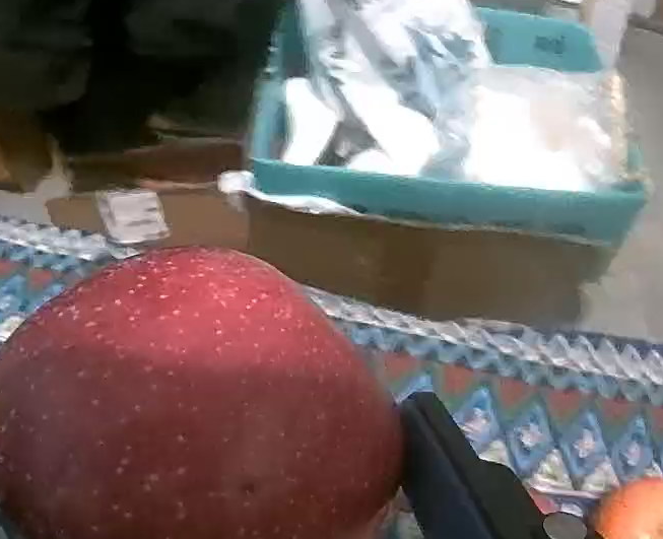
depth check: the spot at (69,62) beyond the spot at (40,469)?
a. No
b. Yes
b
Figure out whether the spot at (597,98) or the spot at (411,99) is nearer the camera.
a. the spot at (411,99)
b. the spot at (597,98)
b
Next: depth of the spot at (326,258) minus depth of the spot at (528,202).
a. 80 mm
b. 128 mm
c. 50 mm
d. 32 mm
a
